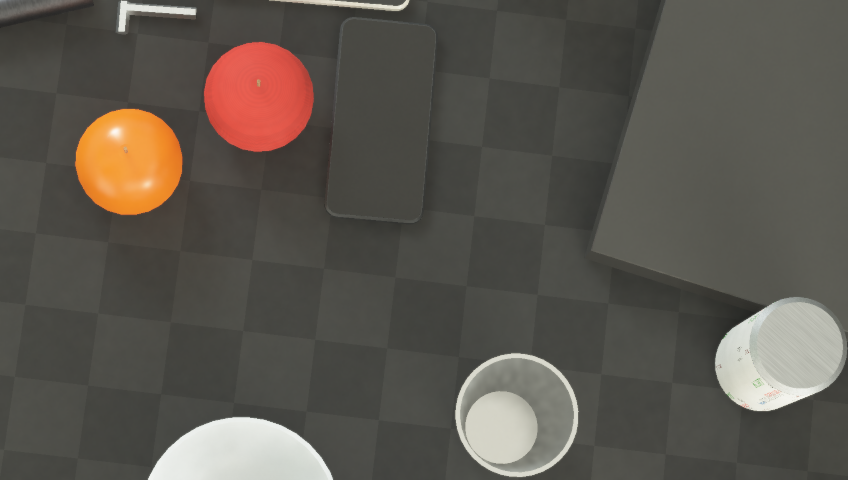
Q: What's the distance to the hex key at x=149, y=11 from the camera position? [m]
A: 1.57
Q: How far off is the can at x=781, y=354 from whoever took this picture? [m]
A: 1.44
Q: Say the depth of the cup at x=516, y=415. [m]
A: 1.54
Q: how far the point at x=817, y=245 from the point at x=313, y=479
[m]
A: 0.39
Q: Can you estimate how far the can at x=781, y=354 is from the cup at x=516, y=415? [m]
A: 0.20
Q: what depth is the phone at x=381, y=121 at
[m]
A: 1.56
Q: Work out how far the point at x=145, y=209 is from the camera's viewpoint. [m]
A: 1.51
